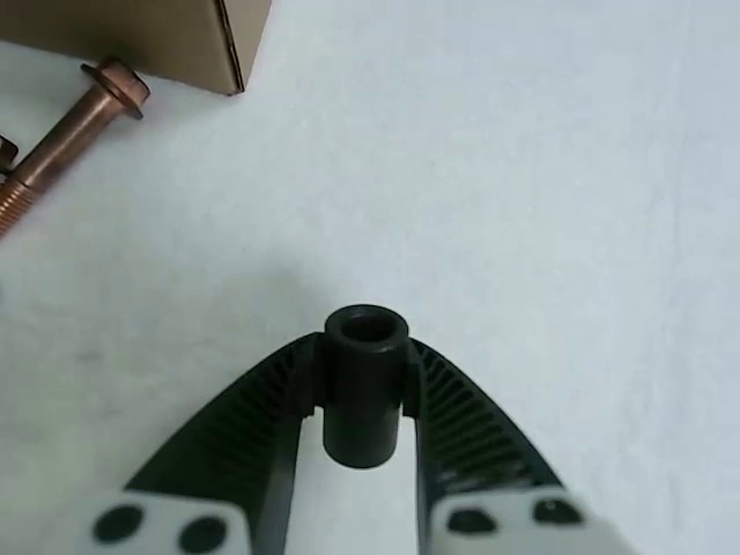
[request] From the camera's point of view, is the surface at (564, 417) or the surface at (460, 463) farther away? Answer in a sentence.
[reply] The surface at (564, 417) is the farther one.
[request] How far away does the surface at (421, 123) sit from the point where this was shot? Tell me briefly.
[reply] Estimated at 7.3 inches.
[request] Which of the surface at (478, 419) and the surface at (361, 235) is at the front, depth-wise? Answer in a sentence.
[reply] The surface at (478, 419) is the nearer one.
